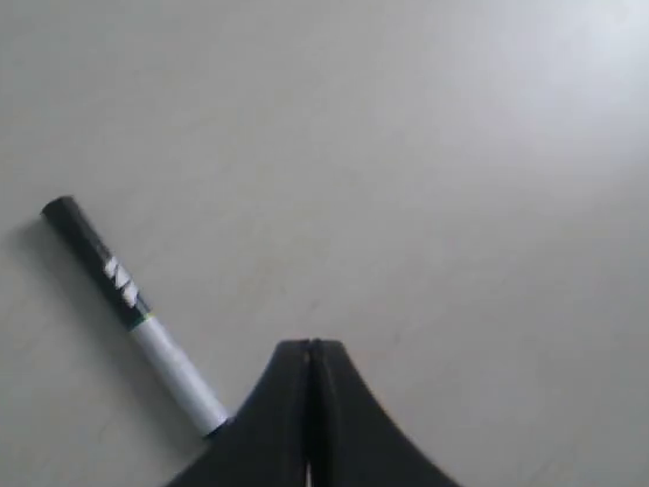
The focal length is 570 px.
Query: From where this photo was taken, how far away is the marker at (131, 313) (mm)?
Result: 289
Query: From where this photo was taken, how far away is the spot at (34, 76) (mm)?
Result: 315
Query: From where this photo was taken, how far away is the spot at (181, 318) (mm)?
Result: 303
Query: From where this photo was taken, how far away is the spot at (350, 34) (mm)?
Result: 386
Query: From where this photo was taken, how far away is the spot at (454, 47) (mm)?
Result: 410
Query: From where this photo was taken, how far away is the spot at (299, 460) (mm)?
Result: 79
